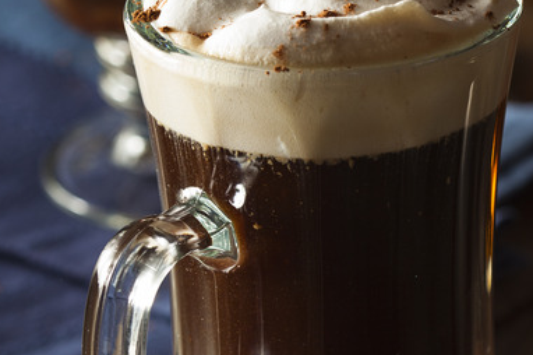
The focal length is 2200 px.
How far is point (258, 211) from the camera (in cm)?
43.1
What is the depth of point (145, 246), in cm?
42.2
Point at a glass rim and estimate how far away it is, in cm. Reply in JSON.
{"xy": [417, 60], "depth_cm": 41.5}
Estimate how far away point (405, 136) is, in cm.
42.6
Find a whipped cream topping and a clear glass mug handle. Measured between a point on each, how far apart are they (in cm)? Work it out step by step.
Whipped cream topping: at (324, 44), depth ≈ 41.0 cm
Clear glass mug handle: at (129, 348), depth ≈ 43.2 cm
Difference across the image ≈ 7.0 cm
Depth difference = 43.2 - 41.0 = 2.2 cm
Distance = √(difference across the image² + depth difference²) = √(7.0² + 2.2²) = 7.3 cm
